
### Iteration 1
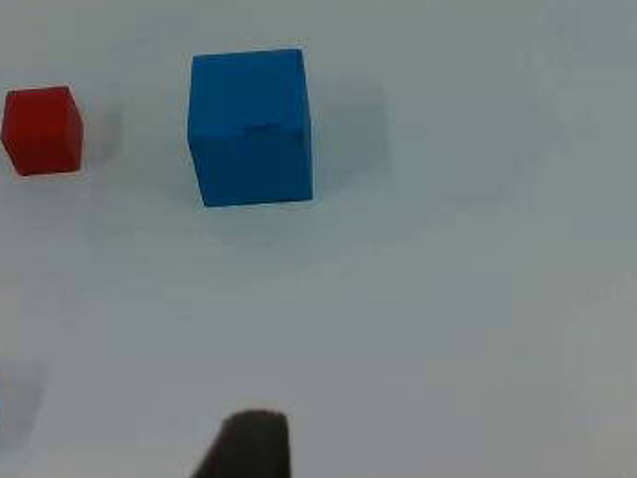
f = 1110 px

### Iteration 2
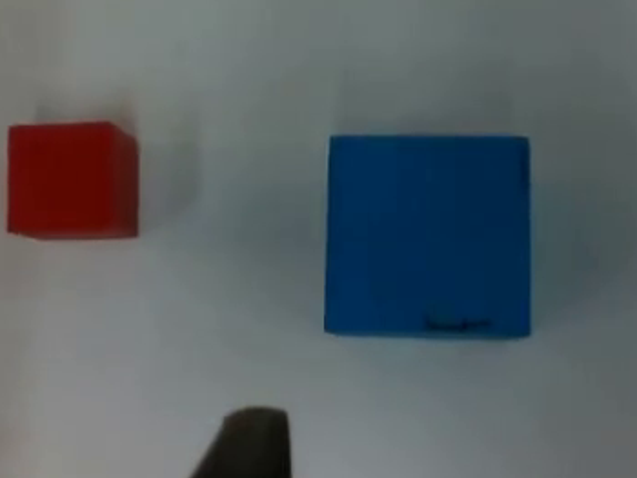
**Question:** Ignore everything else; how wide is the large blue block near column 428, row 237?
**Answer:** 49mm

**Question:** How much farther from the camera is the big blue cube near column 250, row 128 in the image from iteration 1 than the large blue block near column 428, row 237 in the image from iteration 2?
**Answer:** 196mm

